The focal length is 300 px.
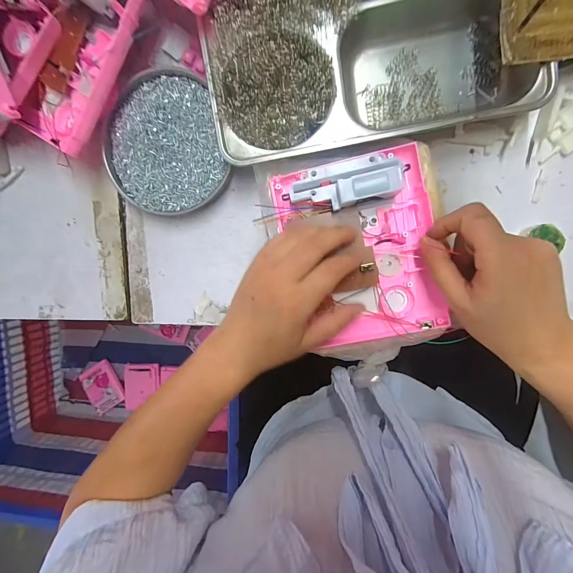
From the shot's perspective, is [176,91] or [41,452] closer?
[176,91]

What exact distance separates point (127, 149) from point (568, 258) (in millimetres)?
446

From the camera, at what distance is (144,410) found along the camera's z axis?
0.962 ft

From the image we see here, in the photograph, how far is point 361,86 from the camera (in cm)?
28.7

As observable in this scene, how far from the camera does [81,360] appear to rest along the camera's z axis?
1.13m

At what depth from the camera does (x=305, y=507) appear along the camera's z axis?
0.700 ft

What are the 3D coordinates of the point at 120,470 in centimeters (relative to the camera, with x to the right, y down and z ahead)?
(-15.2, 16.8, 27.8)

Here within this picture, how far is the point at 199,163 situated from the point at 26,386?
1127mm

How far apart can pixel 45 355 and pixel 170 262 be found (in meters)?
1.04

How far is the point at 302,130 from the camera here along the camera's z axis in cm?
27.3

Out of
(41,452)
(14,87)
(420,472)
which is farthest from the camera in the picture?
(41,452)

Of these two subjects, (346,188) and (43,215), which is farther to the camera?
(43,215)

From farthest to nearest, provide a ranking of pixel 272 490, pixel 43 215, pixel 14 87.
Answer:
pixel 43 215
pixel 14 87
pixel 272 490

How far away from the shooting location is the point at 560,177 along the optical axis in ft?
0.94

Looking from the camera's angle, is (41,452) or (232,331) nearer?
(232,331)

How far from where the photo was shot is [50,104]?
1.038 ft

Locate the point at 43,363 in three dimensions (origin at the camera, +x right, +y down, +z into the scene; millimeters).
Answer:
(-841, 266, 1055)

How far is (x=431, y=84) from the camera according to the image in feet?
0.93

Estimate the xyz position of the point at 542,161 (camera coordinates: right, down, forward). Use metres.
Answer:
(0.241, -0.117, 0.286)

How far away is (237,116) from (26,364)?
1.16m

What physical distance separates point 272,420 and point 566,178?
40.5 centimetres

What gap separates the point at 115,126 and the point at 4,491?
1340mm

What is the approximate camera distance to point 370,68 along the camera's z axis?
28.6cm
